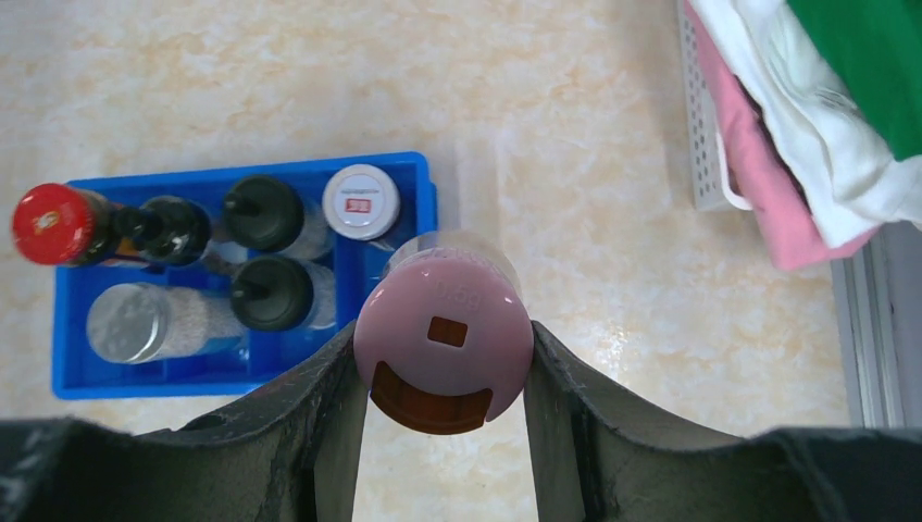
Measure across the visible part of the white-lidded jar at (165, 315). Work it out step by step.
Physical size ≈ 5.3 cm
Edges: (165, 287), (165, 358)
Apparent size = 358 - 287 = 71 px
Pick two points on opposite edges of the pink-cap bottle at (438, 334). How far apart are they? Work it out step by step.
Physical size ≈ 4.4 cm
Edges: (357, 359), (524, 308)
Apparent size = √((524 - 357)² + (359 - 308)²) = 175 px
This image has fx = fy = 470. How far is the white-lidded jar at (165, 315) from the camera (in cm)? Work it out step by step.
Depth = focal length · physical size / apparent size = 470 · 5.3 / 71 = 35.1 cm
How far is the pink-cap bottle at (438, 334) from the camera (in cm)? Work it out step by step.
Depth = focal length · physical size / apparent size = 470 · 4.4 / 175 = 11.8 cm
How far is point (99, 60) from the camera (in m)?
0.54
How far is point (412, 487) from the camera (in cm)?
45.6
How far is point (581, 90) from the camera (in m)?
0.48
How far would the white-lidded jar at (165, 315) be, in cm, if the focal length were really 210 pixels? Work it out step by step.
Depth = focal length · physical size / apparent size = 210 · 5.3 / 71 = 15.7 cm
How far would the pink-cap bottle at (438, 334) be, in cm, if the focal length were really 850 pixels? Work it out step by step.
Depth = focal length · physical size / apparent size = 850 · 4.4 / 175 = 21.4 cm
